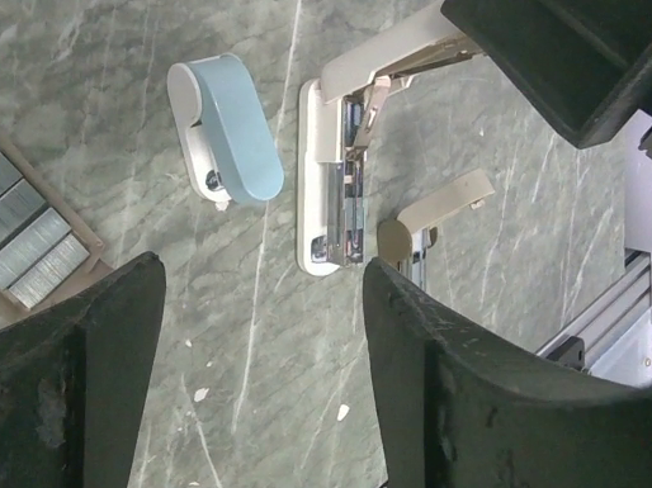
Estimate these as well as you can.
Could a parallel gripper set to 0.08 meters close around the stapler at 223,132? Yes
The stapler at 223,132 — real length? Around 0.062 meters
